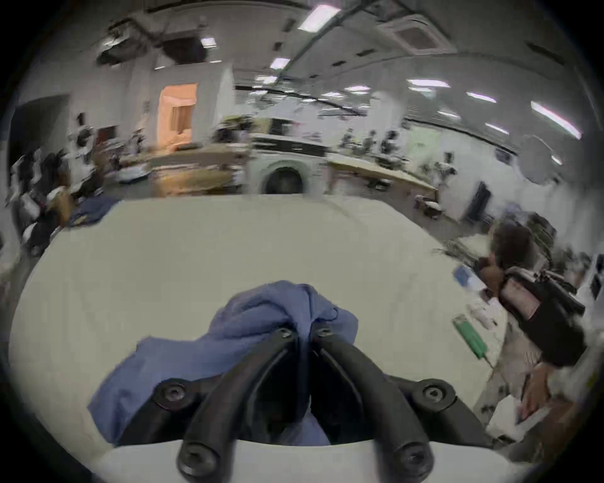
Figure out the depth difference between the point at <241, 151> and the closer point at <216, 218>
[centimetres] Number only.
47.9
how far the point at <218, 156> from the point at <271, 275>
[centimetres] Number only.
107.1
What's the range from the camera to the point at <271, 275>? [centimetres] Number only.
43.8
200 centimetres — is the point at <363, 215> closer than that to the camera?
Yes
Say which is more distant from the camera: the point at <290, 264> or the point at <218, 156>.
point at <218, 156>
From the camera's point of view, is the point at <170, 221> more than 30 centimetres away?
Yes
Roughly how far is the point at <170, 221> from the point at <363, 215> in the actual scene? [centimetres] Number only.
86.7
